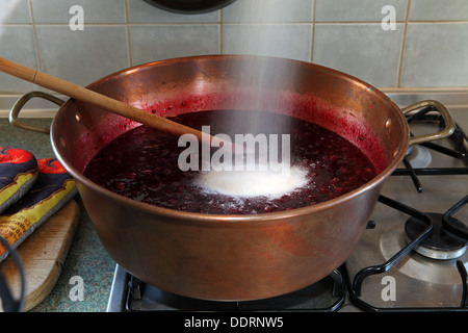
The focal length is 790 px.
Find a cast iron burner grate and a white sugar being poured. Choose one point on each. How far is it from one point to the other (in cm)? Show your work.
Cast iron burner grate: at (285, 302), depth ≈ 83.6 cm
White sugar being poured: at (253, 182), depth ≈ 87.9 cm
Difference in the image plane ≈ 13.0 cm
Depth difference = 87.9 - 83.6 = 4.3 cm
Straight-line distance = √(difference in the image plane² + depth difference²) = √(13.0² + 4.3²) = 13.7 cm
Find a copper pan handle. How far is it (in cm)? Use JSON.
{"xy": [444, 117], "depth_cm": 87.8}
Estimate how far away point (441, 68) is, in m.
1.161
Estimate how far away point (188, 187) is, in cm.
87.3
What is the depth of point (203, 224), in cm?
69.6
